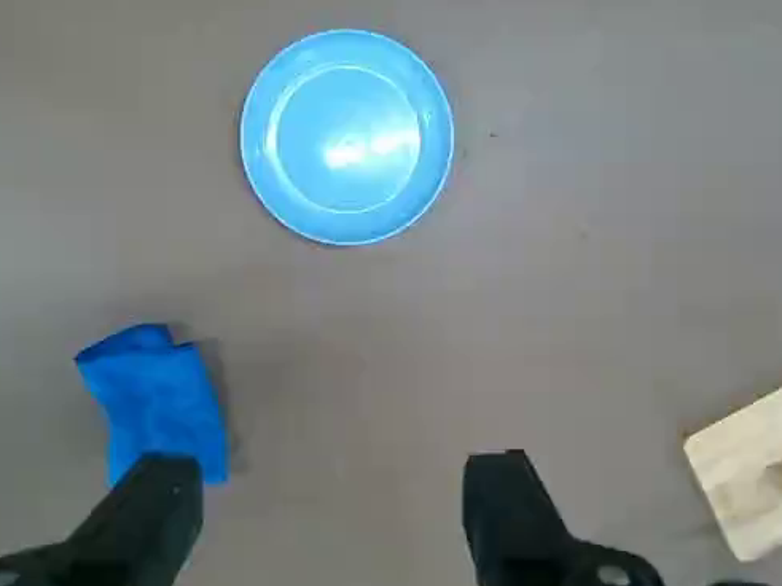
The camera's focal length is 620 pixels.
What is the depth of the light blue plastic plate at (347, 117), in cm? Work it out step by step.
True size: about 19.7 cm
Edge pixels: (347, 31), (347, 244)
Size in the image = 244 - 31 = 213 px
Depth = focal length * true size / size in the image = 620 * 19.7 / 213 = 57.3 cm
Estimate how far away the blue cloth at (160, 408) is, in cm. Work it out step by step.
True size: about 10.1 cm
Edge pixels: (109, 423), (215, 393)
Size in the image = sqrt((215 - 109)^2 + (423 - 393)^2) = 110 px
Depth = focal length * true size / size in the image = 620 * 10.1 / 110 = 56.9 cm
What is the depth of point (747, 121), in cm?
61.2
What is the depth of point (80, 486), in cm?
61.9
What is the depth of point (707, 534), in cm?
66.0
